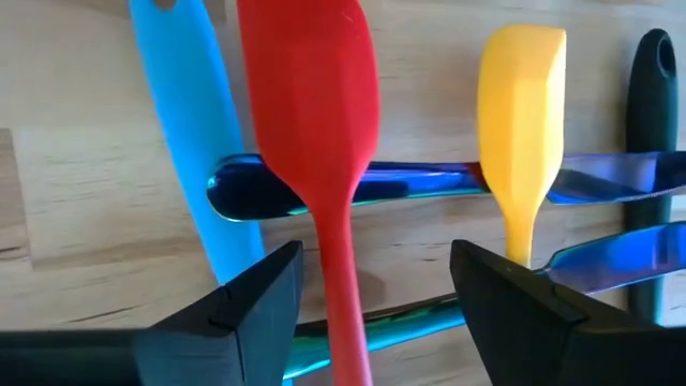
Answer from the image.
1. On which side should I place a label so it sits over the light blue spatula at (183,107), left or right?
Left.
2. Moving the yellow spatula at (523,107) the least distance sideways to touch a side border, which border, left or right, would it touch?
Right.
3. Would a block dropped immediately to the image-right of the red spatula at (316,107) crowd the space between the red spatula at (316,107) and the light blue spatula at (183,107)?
No.
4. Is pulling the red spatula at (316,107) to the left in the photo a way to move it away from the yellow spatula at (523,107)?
Yes.
